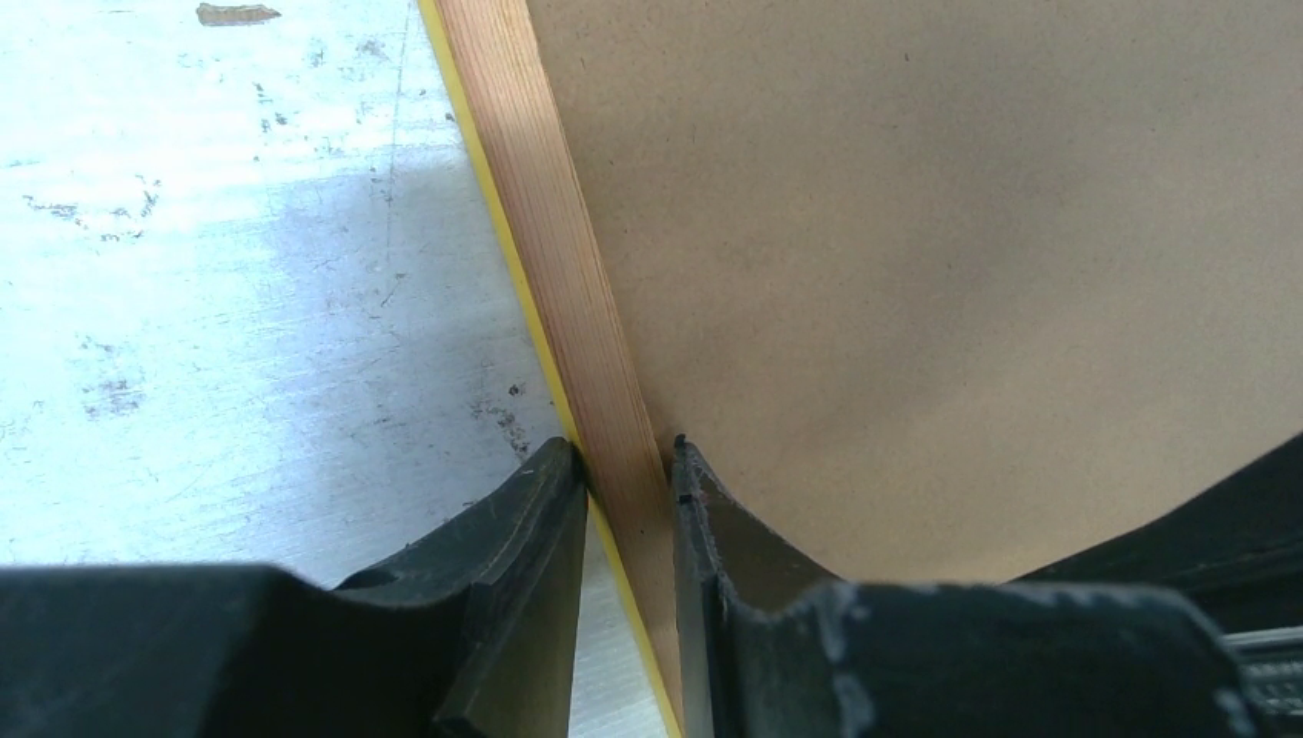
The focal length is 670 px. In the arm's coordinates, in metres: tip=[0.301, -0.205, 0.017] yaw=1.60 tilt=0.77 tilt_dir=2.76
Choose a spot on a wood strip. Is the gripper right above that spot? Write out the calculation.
Wood strip: at (581, 342)
Going straight down, the gripper lands at: (625, 452)
Offset right in the picture ~ -0.011 m
Offset up in the picture ~ 0.026 m
Picture right, in the arm's axes = (cos(yaw), sin(yaw)) = (cos(1.60), sin(1.60)) = (-0.029, 1.000)
Picture up, in the arm's axes = (-sin(yaw), cos(yaw)) = (-1.000, -0.029)
Move = offset right * picture right + offset up * picture up = -0.011 * (-0.029, 1.000) + 0.026 * (-1.000, -0.029) = (-0.026, -0.012) m
New position = tip + move = (0.301, -0.205) + (-0.026, -0.012) = (0.275, -0.217) m
Distance to move = sqrt((-0.026)**2 + (-0.012)**2) = 0.029 m
Lined up (within 0.02 m)? 0.029 >= 0.02, so no
